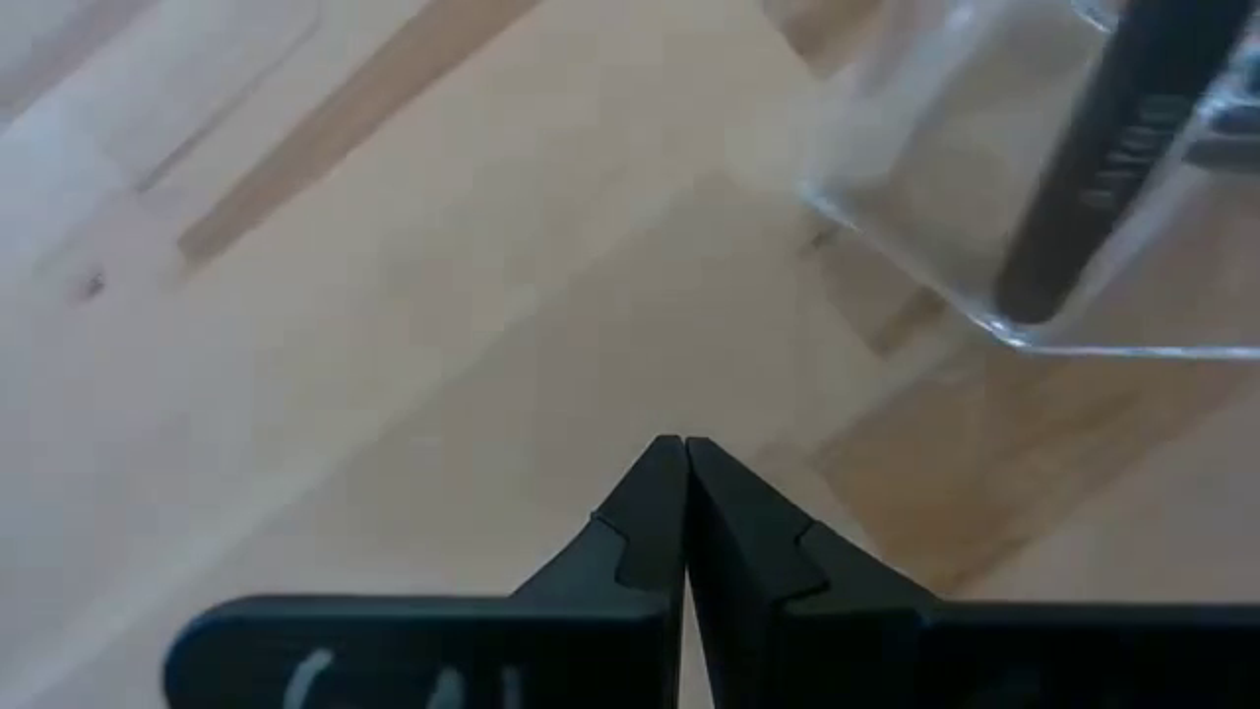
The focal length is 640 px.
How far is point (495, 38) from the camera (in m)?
0.110
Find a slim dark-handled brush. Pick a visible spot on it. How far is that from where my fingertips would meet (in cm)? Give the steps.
Where the fingertips would meet: pixel (693, 472), depth ≈ 11.0 cm
Slim dark-handled brush: pixel (1174, 40), depth ≈ 7.7 cm
Forward = object depth − fingertip depth = 7.7 − 11.0 = -3.3 cm
Right of the fingertips ≈ 5.6 cm
Down from the fingertips ≈ -5.8 cm
Distance = √(forward² + right² + down²) = √((-3.3)² + 5.6² + (-5.8)²) = 8.7 cm
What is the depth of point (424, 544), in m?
0.112
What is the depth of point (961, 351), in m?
0.111
